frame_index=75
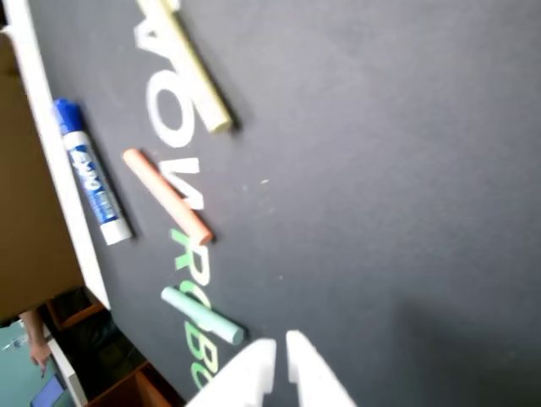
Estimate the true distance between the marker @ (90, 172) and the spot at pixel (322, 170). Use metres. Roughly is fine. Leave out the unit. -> 0.20
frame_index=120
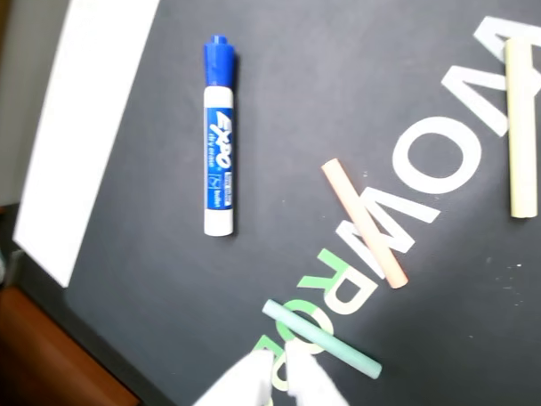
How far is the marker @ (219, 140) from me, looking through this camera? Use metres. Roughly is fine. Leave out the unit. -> 0.19
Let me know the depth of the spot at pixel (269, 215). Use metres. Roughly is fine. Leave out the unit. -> 0.21
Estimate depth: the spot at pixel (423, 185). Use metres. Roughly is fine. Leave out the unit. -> 0.17
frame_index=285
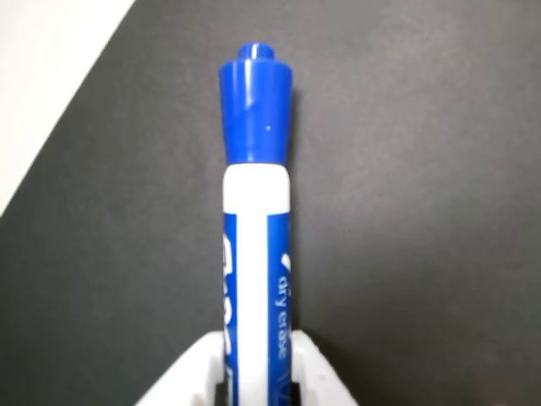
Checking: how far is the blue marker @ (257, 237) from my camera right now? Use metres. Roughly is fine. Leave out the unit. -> 0.07
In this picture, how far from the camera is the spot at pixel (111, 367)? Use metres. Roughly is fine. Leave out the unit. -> 0.11
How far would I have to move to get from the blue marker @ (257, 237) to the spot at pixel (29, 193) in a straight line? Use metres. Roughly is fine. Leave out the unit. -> 0.10
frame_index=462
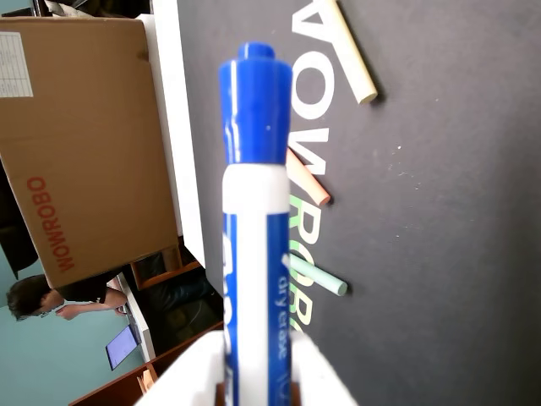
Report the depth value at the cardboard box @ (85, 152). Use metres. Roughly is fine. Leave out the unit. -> 0.46
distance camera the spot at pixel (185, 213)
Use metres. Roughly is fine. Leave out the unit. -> 0.45
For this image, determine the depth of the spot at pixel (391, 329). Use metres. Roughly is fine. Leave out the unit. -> 0.18
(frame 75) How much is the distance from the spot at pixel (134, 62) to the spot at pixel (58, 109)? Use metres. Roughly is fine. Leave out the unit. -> 0.11
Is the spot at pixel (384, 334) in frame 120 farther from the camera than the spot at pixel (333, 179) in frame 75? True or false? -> true
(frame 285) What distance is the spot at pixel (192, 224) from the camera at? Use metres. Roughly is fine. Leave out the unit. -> 0.09
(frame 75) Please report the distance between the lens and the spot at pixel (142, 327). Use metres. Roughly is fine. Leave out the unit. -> 0.31
